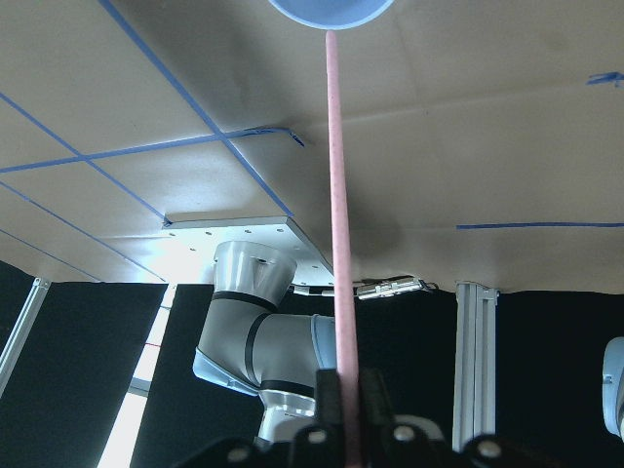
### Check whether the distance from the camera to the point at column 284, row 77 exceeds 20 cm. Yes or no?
yes

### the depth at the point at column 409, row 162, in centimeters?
51

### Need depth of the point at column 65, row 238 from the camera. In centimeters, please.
95

